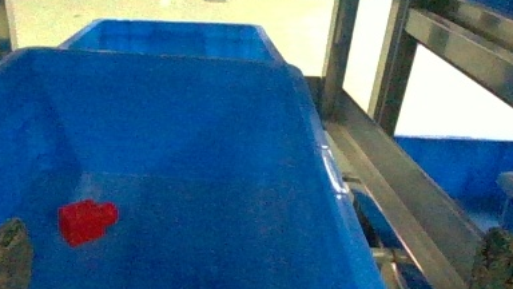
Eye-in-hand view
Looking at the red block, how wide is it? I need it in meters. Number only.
0.044
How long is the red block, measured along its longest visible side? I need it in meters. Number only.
0.066
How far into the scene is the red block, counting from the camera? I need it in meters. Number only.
0.562
